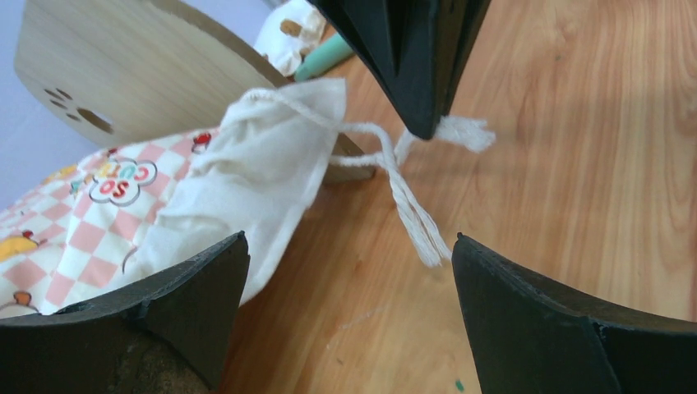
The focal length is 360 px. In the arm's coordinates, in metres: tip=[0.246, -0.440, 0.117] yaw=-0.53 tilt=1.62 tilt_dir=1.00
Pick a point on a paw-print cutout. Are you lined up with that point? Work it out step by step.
Paw-print cutout: pixel (62, 98)
Going straight down, the gripper lands at: (461, 319)
Gap right in the picture: about -0.298 m
Gap up in the picture: about 0.252 m
Picture right, in the arm's axes = (cos(yaw), sin(yaw)) = (cos(-0.53), sin(-0.53)) = (0.863, -0.506)
Picture up, in the arm's axes = (-sin(yaw), cos(yaw)) = (0.506, 0.863)
Move = gap right * picture right + gap up * picture up = -0.298 * (0.863, -0.506) + 0.252 * (0.506, 0.863) = (-0.130, 0.368) m
Target = tip + move = (0.246, -0.440) + (-0.130, 0.368) = (0.116, -0.072) m
Length of the move = sqrt((-0.130)^2 + 0.368^2) = 0.390 m
Lined up (within 0.02 m)? 0.390 >= 0.02, so no
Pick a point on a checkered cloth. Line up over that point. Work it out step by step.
Checkered cloth: pixel (78, 222)
Going straight down, the gripper lands at: (461, 319)
Gap right in the picture: about -0.157 m
Gap up in the picture: about 0.047 m
Picture right, in the arm's axes = (cos(yaw), sin(yaw)) = (cos(-0.53), sin(-0.53)) = (0.863, -0.506)
Picture up, in the arm's axes = (-sin(yaw), cos(yaw)) = (0.506, 0.863)
Move = gap right * picture right + gap up * picture up = -0.157 * (0.863, -0.506) + 0.047 * (0.506, 0.863) = (-0.112, 0.120) m
Target = tip + move = (0.246, -0.440) + (-0.112, 0.120) = (0.134, -0.320) m
Length of the move = sqrt((-0.112)^2 + 0.120^2) = 0.164 m
Lined up before moving (within 0.02 m)? 0.164 >= 0.02, so no
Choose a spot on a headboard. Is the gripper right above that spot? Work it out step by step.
Headboard: pixel (136, 69)
Going straight down, the gripper lands at: (461, 319)
Gap right in the picture: about -0.144 m
Gap up in the picture: about 0.181 m
Picture right, in the arm's axes = (cos(yaw), sin(yaw)) = (cos(-0.53), sin(-0.53)) = (0.863, -0.506)
Picture up, in the arm's axes = (-sin(yaw), cos(yaw)) = (0.506, 0.863)
Move = gap right * picture right + gap up * picture up = -0.144 * (0.863, -0.506) + 0.181 * (0.506, 0.863) = (-0.033, 0.229) m
Target = tip + move = (0.246, -0.440) + (-0.033, 0.229) = (0.213, -0.211) m
Length of the move = sqrt((-0.033)^2 + 0.229^2) = 0.231 m
Lined up (within 0.02 m)? 0.231 >= 0.02, so no
